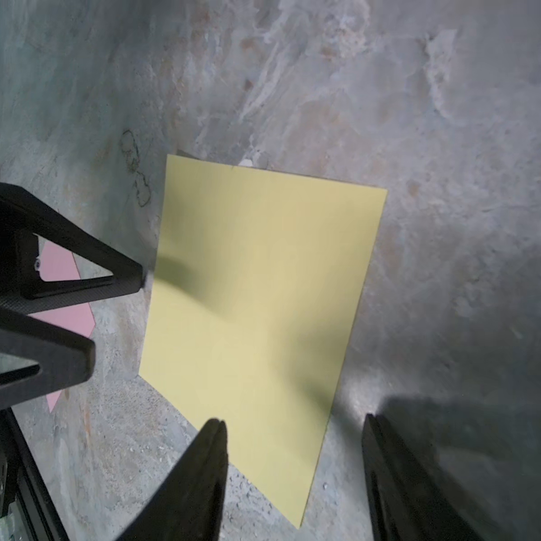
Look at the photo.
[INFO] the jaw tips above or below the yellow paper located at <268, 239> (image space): below
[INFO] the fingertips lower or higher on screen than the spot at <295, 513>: higher
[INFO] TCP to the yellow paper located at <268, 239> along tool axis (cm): 5.0
